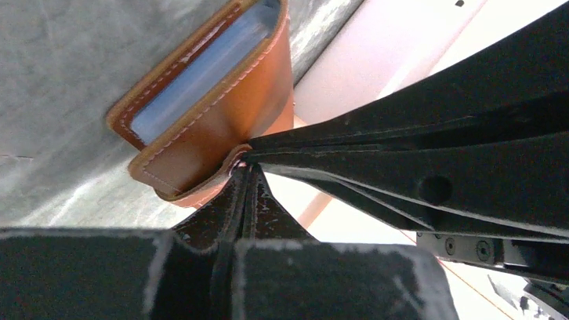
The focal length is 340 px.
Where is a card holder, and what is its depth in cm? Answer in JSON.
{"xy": [209, 100], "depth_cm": 10.2}
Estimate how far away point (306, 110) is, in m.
0.206
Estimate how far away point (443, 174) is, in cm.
9.1
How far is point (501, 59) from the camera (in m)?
0.084
